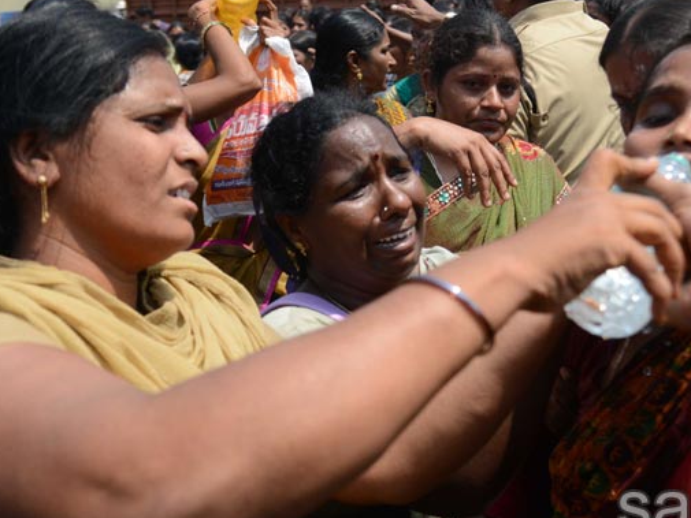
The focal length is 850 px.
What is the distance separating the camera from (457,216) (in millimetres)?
2829

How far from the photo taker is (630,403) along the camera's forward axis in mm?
1518

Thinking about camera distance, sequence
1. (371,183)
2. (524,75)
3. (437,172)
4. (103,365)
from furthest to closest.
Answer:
1. (524,75)
2. (437,172)
3. (371,183)
4. (103,365)

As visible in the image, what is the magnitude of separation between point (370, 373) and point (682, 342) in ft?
2.62

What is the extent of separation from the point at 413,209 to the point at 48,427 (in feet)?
4.86

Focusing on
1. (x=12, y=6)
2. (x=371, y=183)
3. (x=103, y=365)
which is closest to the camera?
(x=103, y=365)

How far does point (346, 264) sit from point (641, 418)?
99cm

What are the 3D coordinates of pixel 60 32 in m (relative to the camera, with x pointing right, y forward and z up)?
(-0.48, 1.49, 0.39)

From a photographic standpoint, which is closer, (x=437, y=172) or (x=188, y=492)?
(x=188, y=492)

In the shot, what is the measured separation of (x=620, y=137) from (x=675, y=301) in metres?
2.47

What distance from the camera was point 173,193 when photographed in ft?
4.95

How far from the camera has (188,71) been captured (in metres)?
7.21

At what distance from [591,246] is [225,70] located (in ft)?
7.44

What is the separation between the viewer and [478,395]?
1.55m

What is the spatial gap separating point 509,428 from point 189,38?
6.52m

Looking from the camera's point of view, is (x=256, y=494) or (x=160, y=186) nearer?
(x=256, y=494)

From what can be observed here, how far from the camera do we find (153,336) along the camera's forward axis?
1.53 m

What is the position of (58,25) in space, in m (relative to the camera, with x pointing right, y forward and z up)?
(-0.49, 1.50, 0.40)

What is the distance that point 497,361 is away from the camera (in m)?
1.54

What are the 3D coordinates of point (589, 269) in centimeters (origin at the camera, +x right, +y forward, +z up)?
(32, 109, -1)

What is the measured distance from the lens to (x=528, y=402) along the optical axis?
1.77 meters

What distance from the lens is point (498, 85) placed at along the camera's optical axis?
3.13 meters

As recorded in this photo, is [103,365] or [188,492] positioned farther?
[103,365]
